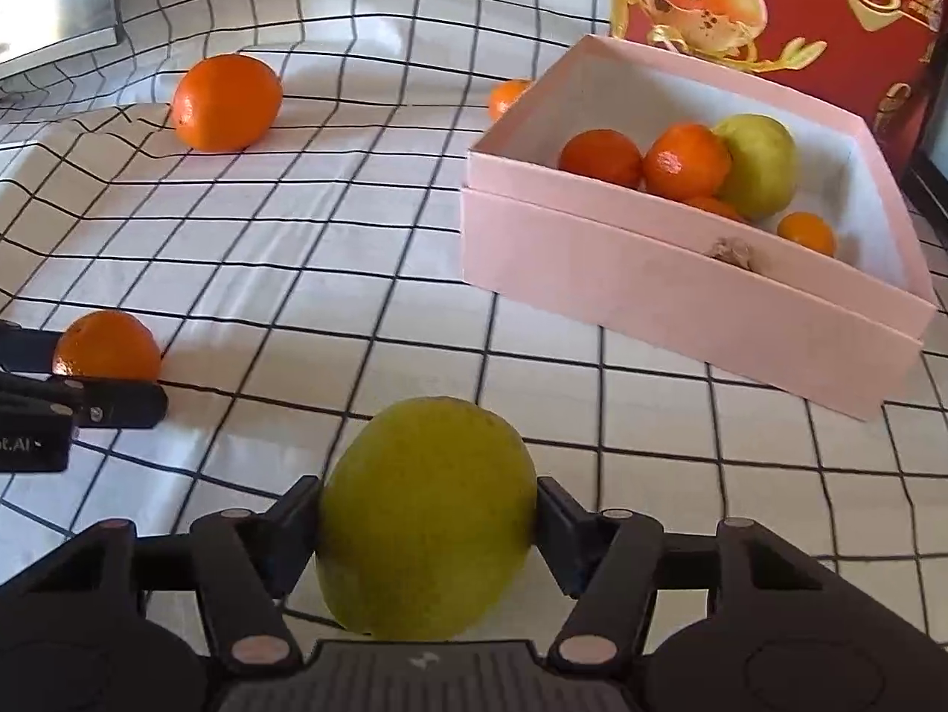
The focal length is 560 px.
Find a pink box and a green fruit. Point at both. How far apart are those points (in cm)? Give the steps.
Pink box: pixel (825, 329), depth ≈ 17.4 cm
Green fruit: pixel (428, 504), depth ≈ 11.1 cm
Difference in the image plane ≈ 15.9 cm
Depth difference = 17.4 − 11.1 = 6.3 cm
Total distance = √(difference in the image plane² + depth difference²) = √(15.9² + 6.3²) = 17.1 cm
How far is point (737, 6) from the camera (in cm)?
26.4
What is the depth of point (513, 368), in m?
0.223
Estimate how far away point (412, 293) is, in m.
0.255
